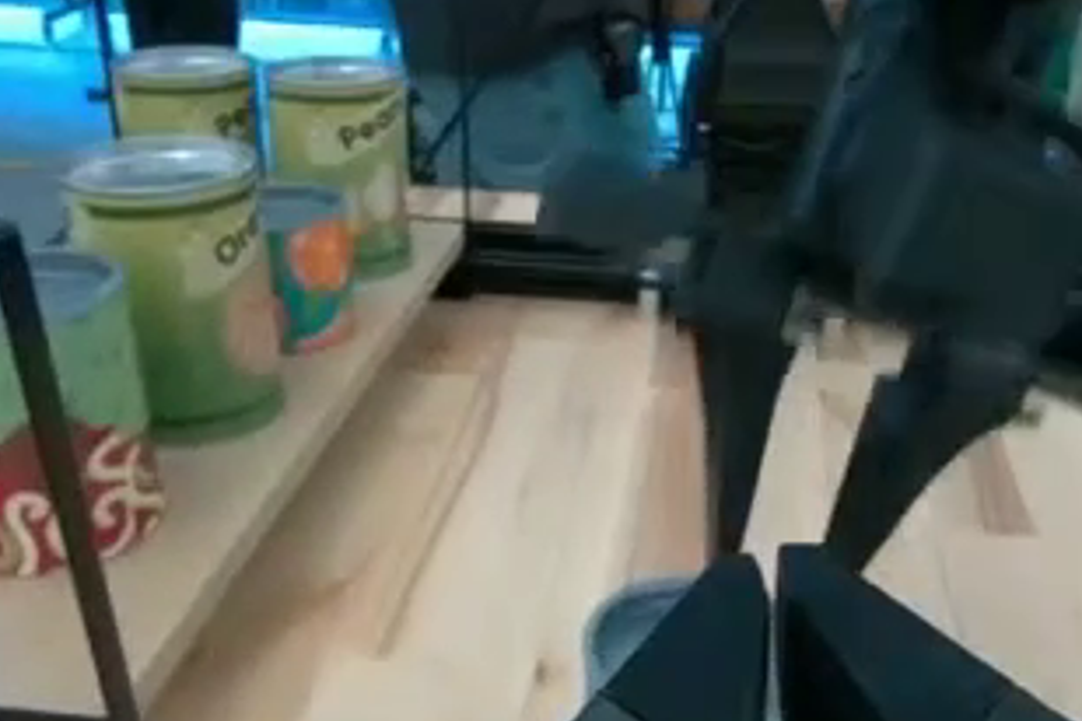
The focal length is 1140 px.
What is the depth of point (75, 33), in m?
3.687
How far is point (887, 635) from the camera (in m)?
0.085
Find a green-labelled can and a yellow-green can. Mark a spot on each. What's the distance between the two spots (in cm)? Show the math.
Green-labelled can: pixel (302, 211), depth ≈ 48.4 cm
Yellow-green can: pixel (183, 89), depth ≈ 49.5 cm
Difference in the image plane ≈ 7.9 cm
Depth difference = 49.5 − 48.4 = 1.1 cm
Distance = √(difference in the image plane² + depth difference²) = √(7.9² + 1.1²) = 8.0 cm
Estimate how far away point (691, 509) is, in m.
0.485
